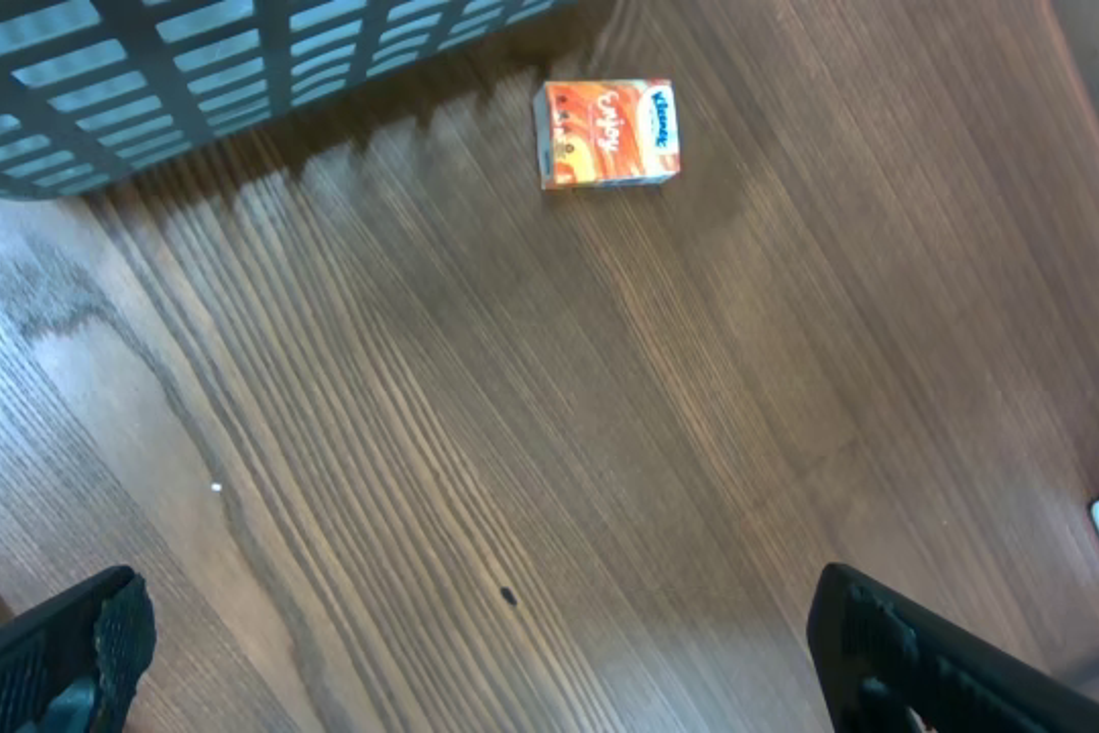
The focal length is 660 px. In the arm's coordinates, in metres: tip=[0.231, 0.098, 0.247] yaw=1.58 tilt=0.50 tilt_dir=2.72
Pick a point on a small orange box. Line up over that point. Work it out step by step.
Small orange box: at (605, 121)
Going straight down, the gripper lands at: (368, 430)
Offset right in the image ≈ 0.120 m
Offset up in the image ≈ 0.163 m
Image right, in the arm's axes = (cos(yaw), sin(yaw)) = (cos(1.58), sin(1.58)) = (-0.009, 1.000)
Image up, in the arm's axes = (-sin(yaw), cos(yaw)) = (-1.000, -0.009)
Move = offset right * image right + offset up * image up = 0.120 * (-0.009, 1.000) + 0.163 * (-1.000, -0.009) = (-0.164, 0.119) m
Goal = tip + move = (0.231, 0.098) + (-0.164, 0.119) = (0.067, 0.217) m
Length of the move = sqrt((-0.164)^2 + 0.119^2) = 0.203 m
Lined up already (within 0.02 m)? 0.203 >= 0.02, so no
